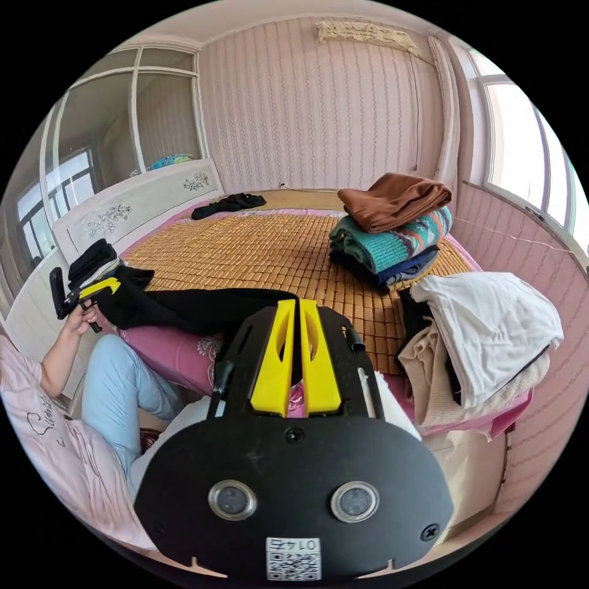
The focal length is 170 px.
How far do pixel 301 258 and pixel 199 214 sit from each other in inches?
41.27

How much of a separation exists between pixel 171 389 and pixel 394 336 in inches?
30.95

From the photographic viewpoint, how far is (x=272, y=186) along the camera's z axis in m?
1.645

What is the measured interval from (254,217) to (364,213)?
29.40 inches

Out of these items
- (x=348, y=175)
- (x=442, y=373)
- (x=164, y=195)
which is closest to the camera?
(x=442, y=373)

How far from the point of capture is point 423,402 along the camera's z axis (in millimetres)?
181

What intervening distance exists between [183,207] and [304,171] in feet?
4.098

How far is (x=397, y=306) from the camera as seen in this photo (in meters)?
0.366

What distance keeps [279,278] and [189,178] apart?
1.725 metres

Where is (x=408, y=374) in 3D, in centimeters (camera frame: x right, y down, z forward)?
(16.9, 10.9, 21.0)

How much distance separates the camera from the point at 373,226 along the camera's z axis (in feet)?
1.042

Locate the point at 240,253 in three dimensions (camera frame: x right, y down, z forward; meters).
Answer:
(-0.205, -0.182, 0.616)

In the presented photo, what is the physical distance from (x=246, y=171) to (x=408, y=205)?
1941mm

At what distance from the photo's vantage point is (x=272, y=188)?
165.3cm

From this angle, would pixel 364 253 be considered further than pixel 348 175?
No

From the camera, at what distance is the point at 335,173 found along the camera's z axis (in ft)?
4.634

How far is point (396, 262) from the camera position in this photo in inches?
13.57

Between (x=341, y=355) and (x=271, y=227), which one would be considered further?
(x=271, y=227)

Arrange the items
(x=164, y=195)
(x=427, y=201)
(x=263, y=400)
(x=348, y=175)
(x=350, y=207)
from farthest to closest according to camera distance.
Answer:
(x=348, y=175) → (x=164, y=195) → (x=350, y=207) → (x=427, y=201) → (x=263, y=400)

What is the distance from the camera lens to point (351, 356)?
0.075 metres

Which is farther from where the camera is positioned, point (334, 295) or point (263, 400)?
point (334, 295)

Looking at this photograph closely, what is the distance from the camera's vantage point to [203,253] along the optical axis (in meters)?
0.634

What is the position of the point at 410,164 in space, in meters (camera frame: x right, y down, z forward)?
(1.114, -1.312, 1.112)
